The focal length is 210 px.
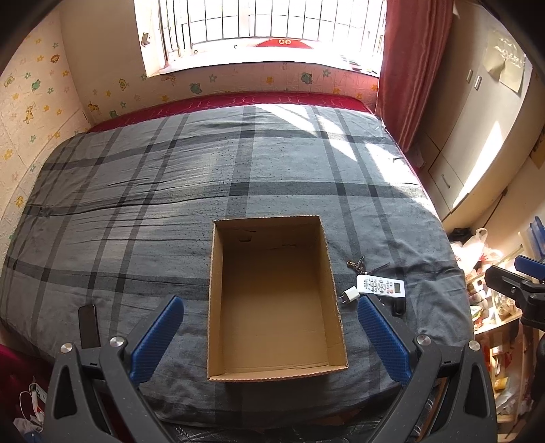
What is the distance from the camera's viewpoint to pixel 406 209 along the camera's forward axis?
0.571 meters

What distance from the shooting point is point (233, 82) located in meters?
1.033

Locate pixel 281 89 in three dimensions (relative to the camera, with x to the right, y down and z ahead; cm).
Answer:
(8.1, -92.9, 108.9)

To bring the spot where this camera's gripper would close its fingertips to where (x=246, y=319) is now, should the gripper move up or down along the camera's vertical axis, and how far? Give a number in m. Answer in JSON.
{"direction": "down", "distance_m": 0.139}

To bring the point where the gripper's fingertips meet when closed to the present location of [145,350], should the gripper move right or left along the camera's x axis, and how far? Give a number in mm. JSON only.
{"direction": "left", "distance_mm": 54}

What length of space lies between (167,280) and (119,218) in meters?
0.306

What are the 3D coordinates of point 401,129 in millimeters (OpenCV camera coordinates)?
(860, -692, 1030)

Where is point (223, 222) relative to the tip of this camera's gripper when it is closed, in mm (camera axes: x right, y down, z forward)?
(-92, -63, 288)

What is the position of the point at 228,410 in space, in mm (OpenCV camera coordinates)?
(-80, 347, 304)

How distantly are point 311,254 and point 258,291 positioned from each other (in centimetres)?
15.4

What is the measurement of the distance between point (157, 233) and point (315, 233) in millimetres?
420

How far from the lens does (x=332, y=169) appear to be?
65.6cm

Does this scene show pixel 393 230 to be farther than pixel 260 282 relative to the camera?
Yes

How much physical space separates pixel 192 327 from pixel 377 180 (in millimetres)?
705

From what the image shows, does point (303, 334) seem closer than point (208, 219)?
Yes

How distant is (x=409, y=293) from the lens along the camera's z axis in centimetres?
43.0

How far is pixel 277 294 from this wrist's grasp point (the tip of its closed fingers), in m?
0.327

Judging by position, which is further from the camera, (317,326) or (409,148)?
(409,148)

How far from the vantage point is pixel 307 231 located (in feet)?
1.528

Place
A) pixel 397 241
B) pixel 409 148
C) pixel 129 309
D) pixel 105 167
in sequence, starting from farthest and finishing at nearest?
pixel 409 148 → pixel 105 167 → pixel 397 241 → pixel 129 309

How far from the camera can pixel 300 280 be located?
1.510ft

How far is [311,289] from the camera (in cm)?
44.9

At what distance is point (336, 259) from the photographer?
1.611 feet

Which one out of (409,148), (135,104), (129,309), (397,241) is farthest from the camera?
(409,148)

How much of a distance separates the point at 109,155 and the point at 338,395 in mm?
1206

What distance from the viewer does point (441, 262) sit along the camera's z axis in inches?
17.83

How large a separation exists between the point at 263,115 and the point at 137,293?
826mm
